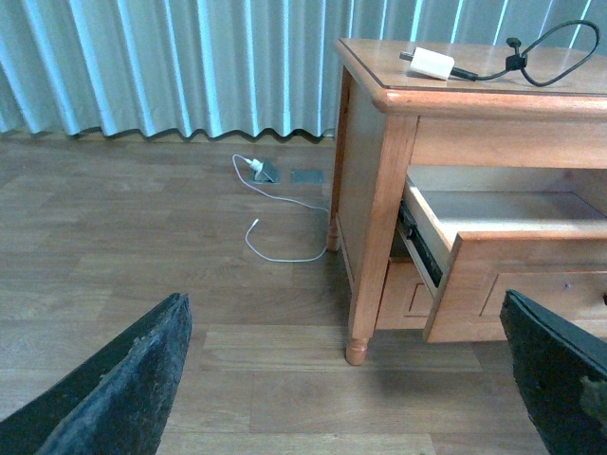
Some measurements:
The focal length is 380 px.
Query: From where this photo was taken, how far away is point (486, 36)?
Result: 139.9 centimeters.
Query: Estimate how far from the lens point (357, 19) is.
Result: 138.8 centimeters.
Query: distance from camera to point (263, 94)?
Result: 154.0 centimeters.
Query: Which is closest to the camera between point (537, 402) and point (386, 379)?
Result: Point (537, 402).
